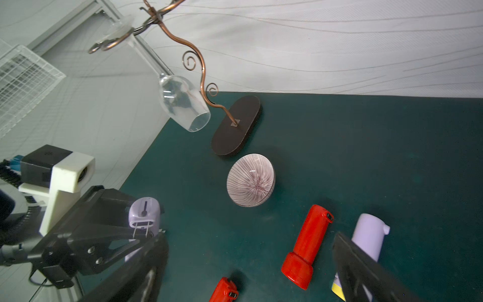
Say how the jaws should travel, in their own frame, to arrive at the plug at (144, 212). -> Left 13.6 cm, down 8.3 cm, forward 10.0 cm
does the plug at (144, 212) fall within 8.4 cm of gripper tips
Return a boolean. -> False
